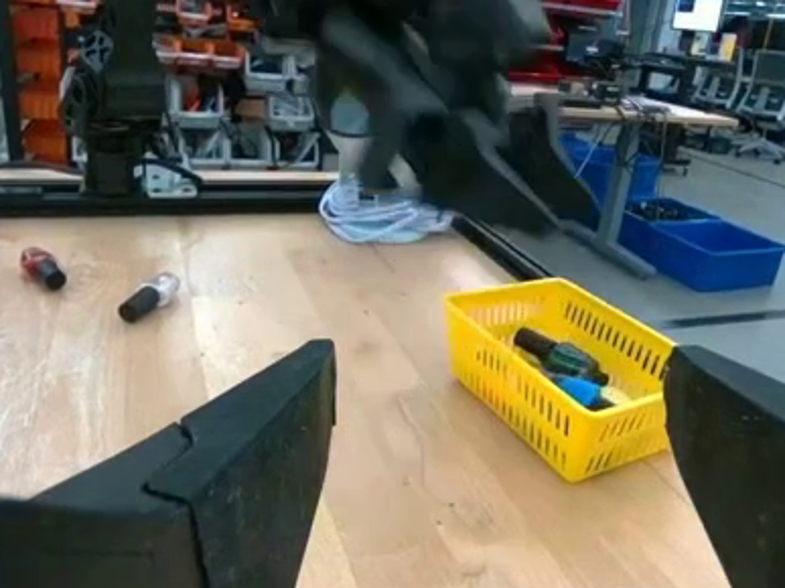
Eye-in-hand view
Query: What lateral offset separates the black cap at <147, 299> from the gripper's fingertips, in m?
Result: 0.221 m to the left
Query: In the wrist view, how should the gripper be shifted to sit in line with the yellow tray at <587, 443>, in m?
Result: 0.071 m to the right; 0.158 m down
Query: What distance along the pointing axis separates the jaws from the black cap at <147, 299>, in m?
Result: around 0.346 m
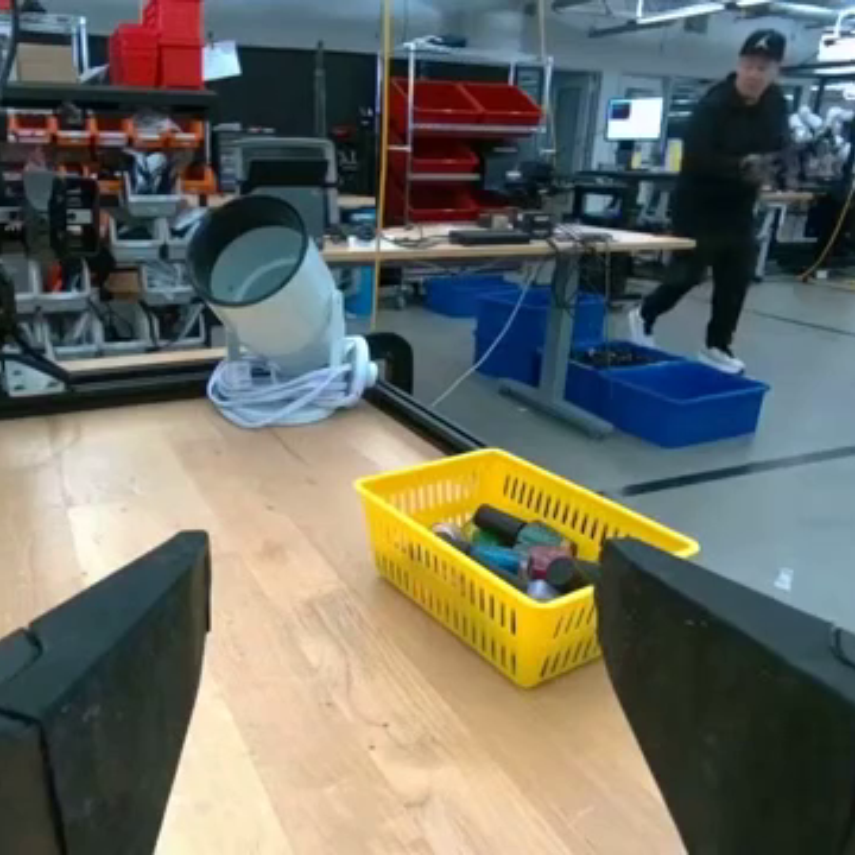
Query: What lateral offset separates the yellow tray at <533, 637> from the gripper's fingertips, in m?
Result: 0.083 m to the right
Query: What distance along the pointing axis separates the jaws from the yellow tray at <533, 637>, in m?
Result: around 0.193 m
